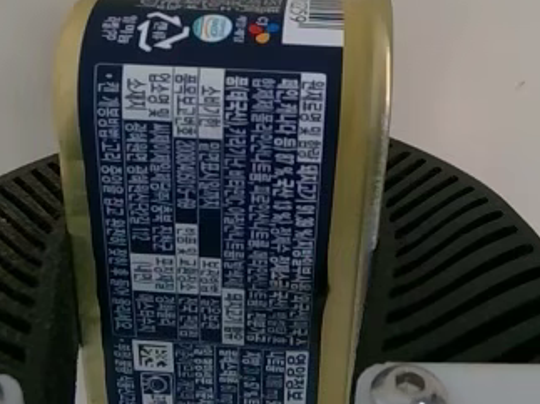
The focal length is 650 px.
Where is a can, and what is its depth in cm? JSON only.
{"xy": [224, 104], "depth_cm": 9.3}
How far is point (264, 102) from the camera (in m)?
0.093
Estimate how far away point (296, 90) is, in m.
0.092
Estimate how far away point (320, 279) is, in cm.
10.2
